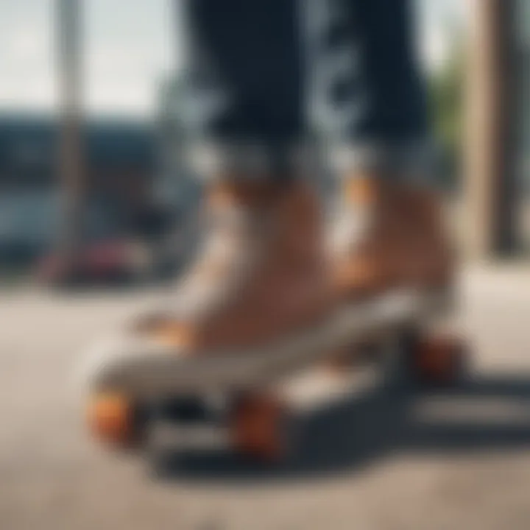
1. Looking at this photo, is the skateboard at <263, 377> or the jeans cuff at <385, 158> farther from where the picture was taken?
jeans cuff
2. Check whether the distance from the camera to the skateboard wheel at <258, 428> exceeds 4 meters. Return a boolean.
False
